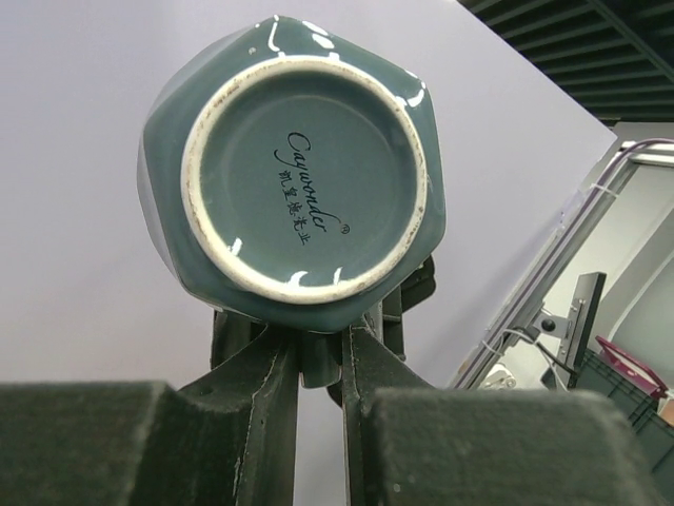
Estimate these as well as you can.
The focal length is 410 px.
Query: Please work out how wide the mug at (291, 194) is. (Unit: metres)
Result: Approximately 0.068 metres.
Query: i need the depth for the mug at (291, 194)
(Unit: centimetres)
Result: It's roughly 8.7 centimetres from the lens.
